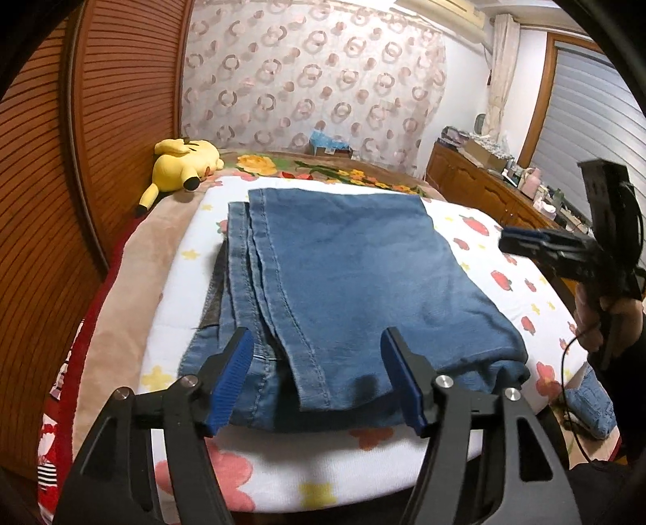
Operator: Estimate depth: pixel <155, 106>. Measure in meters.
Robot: 0.661
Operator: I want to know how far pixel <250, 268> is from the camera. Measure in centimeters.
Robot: 19.2
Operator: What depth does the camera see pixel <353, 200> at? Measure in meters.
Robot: 0.276
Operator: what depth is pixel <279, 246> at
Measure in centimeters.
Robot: 21.2
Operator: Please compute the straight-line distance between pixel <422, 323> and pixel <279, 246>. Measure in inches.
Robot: 5.3
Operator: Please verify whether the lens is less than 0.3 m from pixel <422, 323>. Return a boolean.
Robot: True
